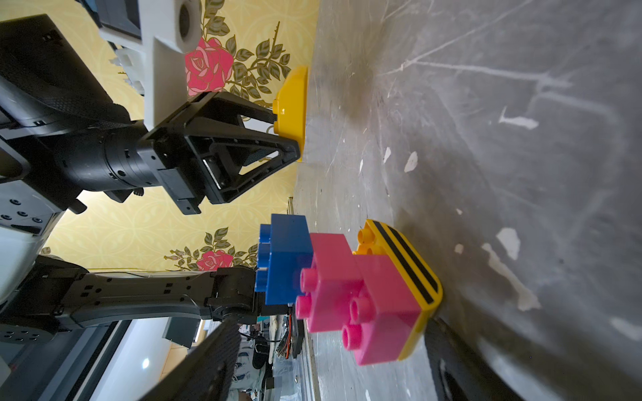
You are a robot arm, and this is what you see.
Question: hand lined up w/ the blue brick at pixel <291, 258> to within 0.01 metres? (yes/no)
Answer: No.

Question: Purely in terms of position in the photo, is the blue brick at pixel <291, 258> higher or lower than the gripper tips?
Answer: Higher.

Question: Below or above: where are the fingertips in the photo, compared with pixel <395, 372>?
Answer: Above.

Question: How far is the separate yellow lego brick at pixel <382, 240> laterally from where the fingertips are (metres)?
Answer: Right by 0.026 metres.

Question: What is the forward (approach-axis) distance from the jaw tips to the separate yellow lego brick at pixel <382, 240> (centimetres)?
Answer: 3.1 centimetres.

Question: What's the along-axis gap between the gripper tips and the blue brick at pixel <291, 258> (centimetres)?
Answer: 1.3 centimetres.

